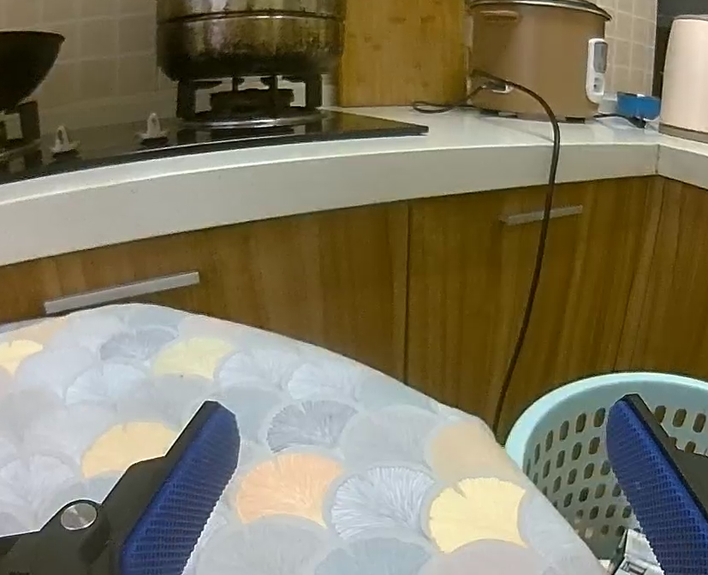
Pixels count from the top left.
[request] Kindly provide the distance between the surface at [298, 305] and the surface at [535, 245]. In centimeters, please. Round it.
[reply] 32 centimeters
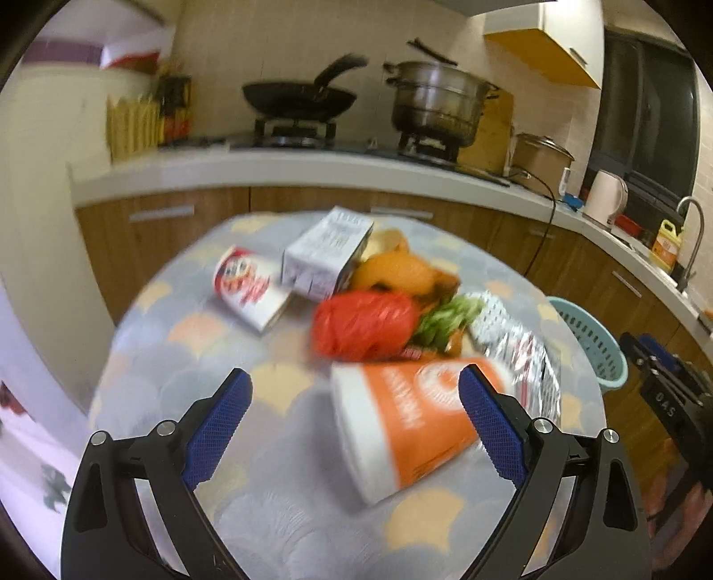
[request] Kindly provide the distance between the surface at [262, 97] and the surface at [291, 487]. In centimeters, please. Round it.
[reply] 71 centimeters
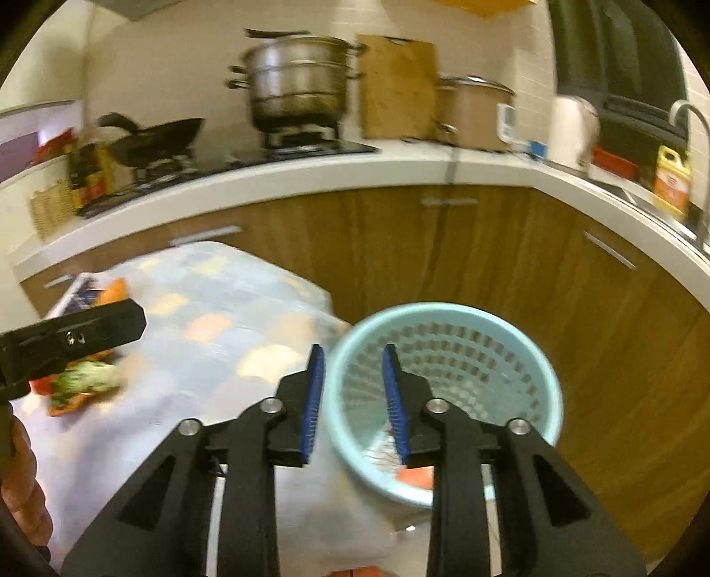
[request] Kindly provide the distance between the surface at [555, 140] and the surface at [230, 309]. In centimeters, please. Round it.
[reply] 90 centimeters
